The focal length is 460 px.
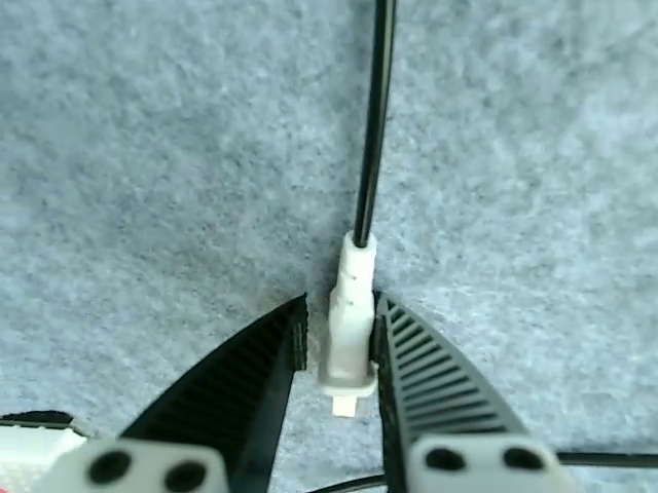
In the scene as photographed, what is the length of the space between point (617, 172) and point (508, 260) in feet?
0.091

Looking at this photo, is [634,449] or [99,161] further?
[634,449]

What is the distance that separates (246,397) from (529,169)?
71 millimetres

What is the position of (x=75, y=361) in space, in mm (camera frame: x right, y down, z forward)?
(-92, 41, 170)

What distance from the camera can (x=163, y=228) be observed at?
11.8 cm

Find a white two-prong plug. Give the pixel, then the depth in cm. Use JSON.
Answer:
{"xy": [350, 309], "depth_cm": 11.1}

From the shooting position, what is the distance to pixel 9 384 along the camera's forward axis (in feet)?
0.630

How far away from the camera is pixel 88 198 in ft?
0.384

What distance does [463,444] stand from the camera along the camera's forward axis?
76 mm

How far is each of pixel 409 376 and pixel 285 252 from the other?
4.3 centimetres

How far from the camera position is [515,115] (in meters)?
0.083

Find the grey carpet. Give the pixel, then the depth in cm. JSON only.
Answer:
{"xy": [155, 154], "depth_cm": 10.4}

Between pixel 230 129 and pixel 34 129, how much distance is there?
0.160 ft

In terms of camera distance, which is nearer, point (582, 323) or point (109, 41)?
point (109, 41)

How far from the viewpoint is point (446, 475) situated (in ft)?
0.233

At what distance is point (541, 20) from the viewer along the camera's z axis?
0.073 metres

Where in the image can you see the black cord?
[375, 123]

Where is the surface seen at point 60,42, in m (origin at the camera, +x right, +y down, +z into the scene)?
(-0.053, -0.041, 0.092)

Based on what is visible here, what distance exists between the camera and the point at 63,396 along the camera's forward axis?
0.626 feet

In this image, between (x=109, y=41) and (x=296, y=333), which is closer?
(x=109, y=41)
